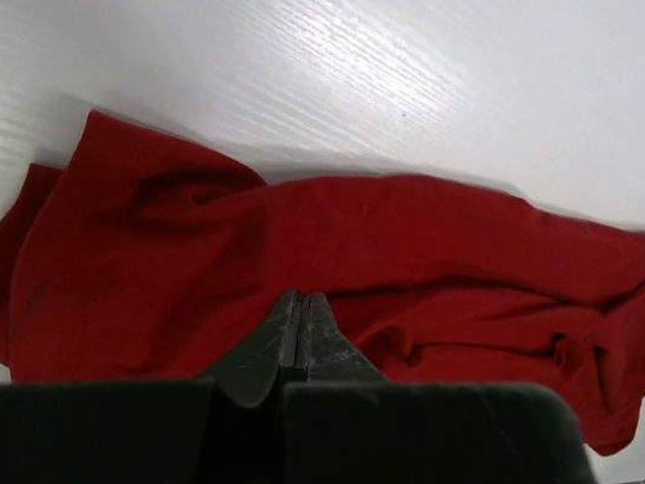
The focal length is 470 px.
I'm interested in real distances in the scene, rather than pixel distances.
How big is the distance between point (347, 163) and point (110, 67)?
109 mm

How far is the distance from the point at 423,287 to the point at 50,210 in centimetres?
19.1

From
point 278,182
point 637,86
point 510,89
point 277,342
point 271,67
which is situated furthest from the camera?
point 637,86

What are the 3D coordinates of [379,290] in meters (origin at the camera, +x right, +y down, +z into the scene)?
(0.032, 0.027, 0.261)

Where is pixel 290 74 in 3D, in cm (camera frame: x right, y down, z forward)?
(-1.3, -7.0, 19.5)

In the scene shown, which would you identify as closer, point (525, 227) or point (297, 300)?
point (297, 300)

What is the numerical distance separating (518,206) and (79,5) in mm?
238

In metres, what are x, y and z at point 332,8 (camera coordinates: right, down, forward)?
(0.004, -0.094, 0.188)

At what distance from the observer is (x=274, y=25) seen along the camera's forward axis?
0.601 ft

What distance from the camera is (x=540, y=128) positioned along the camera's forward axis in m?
0.265

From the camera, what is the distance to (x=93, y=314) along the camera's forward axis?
190mm

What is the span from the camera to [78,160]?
0.535 feet

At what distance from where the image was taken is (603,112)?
0.279 m

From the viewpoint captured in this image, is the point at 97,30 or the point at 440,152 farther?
the point at 440,152

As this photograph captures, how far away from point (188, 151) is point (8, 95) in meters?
0.062

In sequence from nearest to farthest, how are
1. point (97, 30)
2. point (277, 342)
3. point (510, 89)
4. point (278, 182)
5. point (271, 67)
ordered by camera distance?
point (277, 342) → point (97, 30) → point (271, 67) → point (278, 182) → point (510, 89)

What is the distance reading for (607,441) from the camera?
1.658 feet

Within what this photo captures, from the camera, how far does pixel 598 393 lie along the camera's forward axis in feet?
1.467

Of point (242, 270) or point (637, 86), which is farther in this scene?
point (637, 86)

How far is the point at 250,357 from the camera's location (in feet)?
0.289

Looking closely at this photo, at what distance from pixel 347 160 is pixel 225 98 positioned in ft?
0.216

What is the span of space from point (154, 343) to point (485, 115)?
0.654 ft

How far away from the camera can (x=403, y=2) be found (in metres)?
0.199
